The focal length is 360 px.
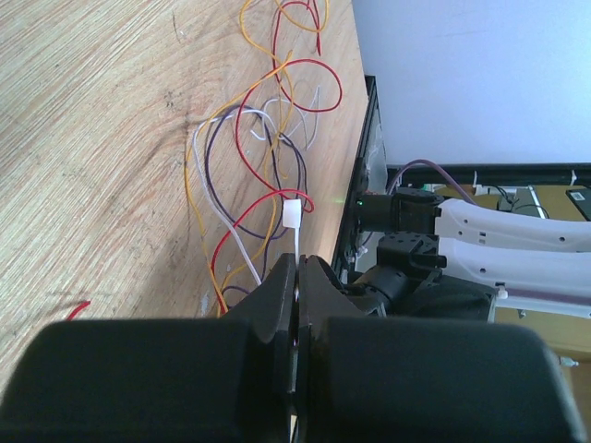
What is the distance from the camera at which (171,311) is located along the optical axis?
214mm

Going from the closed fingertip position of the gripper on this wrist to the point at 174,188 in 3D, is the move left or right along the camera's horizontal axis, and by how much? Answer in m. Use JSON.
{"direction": "left", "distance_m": 0.065}

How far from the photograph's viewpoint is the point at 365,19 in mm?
658

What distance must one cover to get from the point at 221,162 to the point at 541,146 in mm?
774

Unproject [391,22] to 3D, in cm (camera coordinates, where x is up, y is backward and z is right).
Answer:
(36.2, -64.9, 17.2)

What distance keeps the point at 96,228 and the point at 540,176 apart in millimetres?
914

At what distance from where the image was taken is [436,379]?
31 mm

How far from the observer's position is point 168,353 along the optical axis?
0.106ft

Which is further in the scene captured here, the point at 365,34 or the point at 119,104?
the point at 365,34

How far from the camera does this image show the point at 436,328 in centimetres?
3.4

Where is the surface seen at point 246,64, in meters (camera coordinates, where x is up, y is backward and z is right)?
(0.123, -0.280, -0.039)

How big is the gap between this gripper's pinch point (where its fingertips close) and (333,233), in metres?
0.384

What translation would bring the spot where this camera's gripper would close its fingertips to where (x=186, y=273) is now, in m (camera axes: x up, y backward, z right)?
(-0.014, -0.075, -0.062)

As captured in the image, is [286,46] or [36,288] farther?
[286,46]

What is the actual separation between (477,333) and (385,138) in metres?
0.874

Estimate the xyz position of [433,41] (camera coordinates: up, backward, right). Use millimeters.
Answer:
(332, -658, 253)

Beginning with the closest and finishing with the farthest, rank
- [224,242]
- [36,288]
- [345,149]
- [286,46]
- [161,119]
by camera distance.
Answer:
[36,288], [161,119], [224,242], [286,46], [345,149]

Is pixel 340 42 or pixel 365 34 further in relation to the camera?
pixel 365 34

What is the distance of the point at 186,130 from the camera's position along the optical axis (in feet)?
0.718

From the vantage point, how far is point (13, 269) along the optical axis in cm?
13.3

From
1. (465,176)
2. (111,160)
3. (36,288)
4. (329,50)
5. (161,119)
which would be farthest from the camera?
(465,176)

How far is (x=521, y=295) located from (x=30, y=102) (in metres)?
0.397

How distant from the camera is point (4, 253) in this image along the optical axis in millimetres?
130

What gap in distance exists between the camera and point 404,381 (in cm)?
3.1

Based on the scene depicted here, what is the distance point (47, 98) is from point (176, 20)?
9.8cm

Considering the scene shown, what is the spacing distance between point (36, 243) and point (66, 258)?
0.014 m

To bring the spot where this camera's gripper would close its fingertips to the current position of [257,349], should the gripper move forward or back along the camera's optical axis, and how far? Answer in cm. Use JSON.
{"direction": "back", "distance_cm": 10.8}
